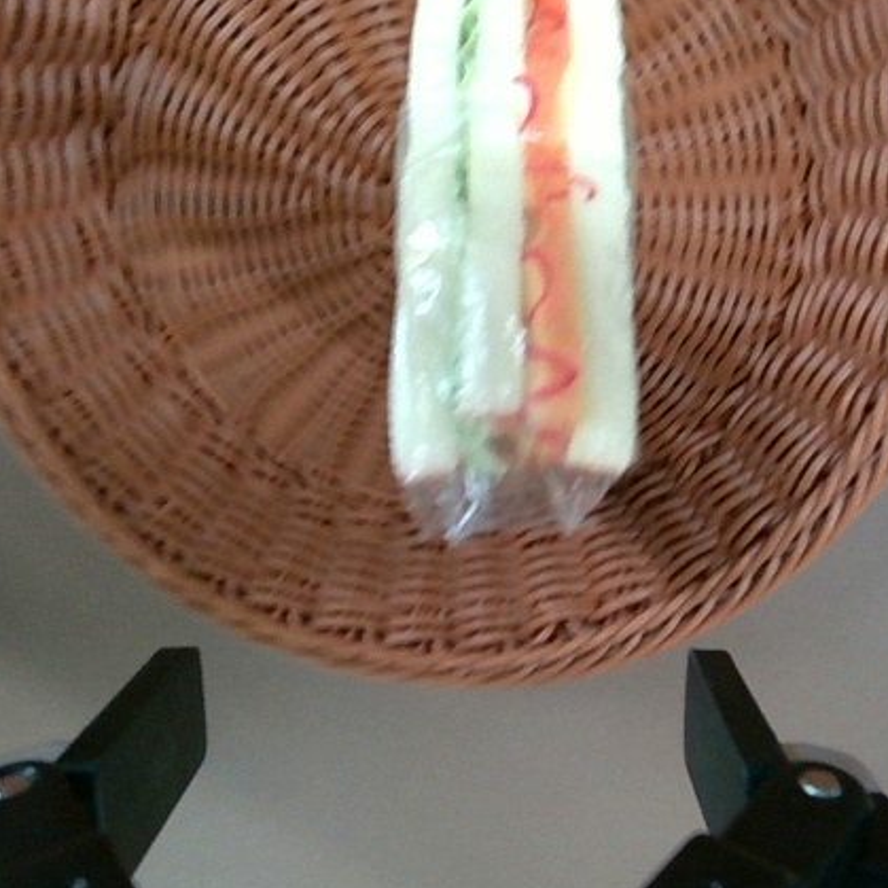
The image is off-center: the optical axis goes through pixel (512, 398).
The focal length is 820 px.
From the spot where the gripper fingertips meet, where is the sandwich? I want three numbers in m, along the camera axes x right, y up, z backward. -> (0.014, 0.094, -0.006)
